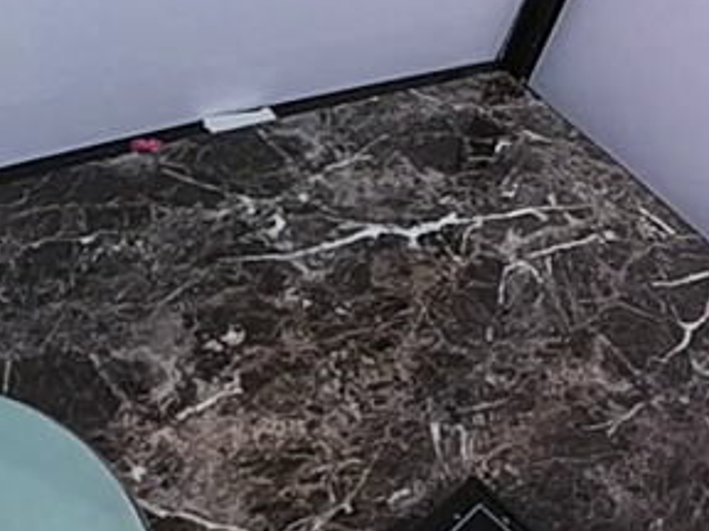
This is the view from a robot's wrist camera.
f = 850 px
more distant of point (577, 247) / point (414, 57) ... point (414, 57)
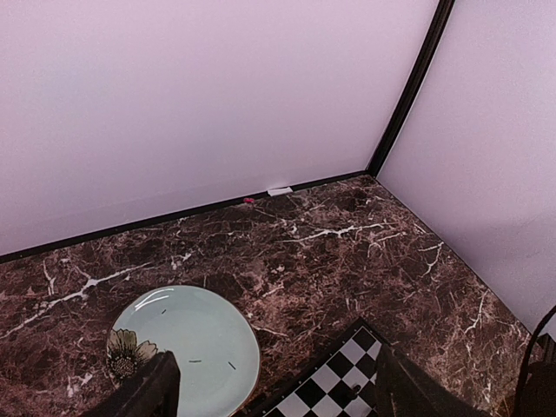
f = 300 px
more distant of point (81, 137) / point (453, 353) ... point (453, 353)
